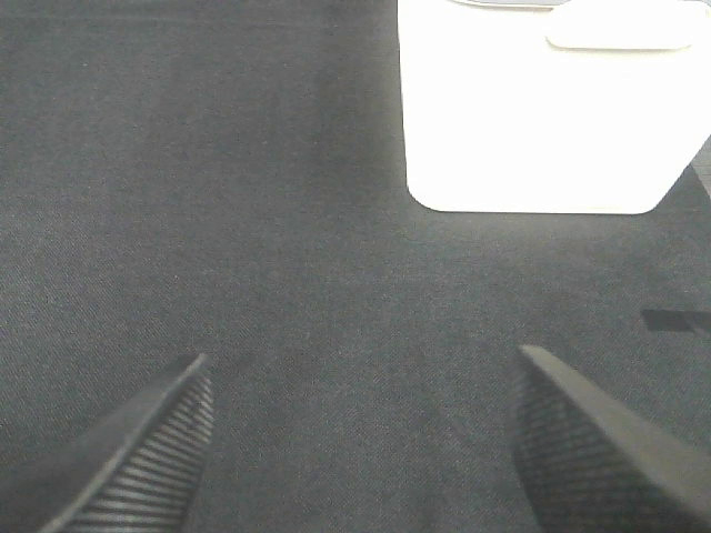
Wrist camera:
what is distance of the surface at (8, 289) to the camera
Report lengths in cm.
42.1
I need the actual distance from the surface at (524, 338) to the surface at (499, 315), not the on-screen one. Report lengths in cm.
2.4
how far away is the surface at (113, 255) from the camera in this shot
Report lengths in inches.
17.4
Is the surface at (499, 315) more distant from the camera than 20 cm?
yep
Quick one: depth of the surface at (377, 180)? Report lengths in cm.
49.9
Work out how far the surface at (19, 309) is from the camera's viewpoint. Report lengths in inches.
16.2
